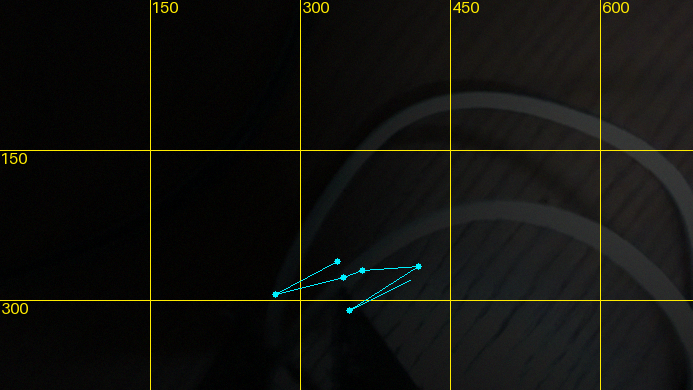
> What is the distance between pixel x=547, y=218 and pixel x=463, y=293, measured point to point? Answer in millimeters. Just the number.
24
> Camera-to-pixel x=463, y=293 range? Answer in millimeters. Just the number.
115
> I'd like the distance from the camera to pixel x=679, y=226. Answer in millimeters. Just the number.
122
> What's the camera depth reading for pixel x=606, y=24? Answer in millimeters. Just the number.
111
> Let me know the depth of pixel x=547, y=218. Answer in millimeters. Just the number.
115
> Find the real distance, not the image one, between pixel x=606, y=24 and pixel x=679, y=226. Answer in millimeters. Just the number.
47
